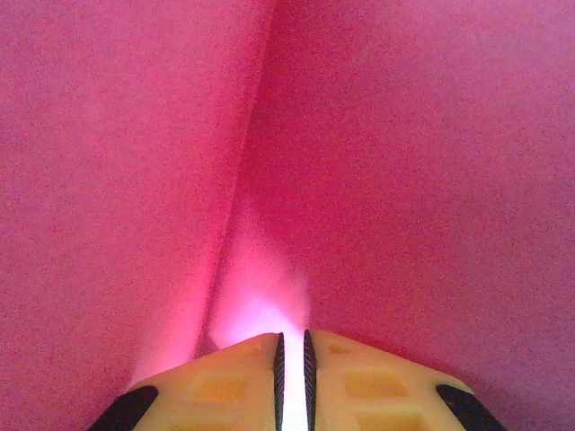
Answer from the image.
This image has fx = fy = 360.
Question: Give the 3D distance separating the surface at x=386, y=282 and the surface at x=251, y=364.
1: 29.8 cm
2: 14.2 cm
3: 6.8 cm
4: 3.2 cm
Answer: 4: 3.2 cm

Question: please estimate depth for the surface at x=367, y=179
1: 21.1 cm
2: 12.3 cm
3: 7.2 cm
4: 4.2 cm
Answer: 3: 7.2 cm

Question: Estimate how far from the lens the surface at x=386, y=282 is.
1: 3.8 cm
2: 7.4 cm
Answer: 2: 7.4 cm

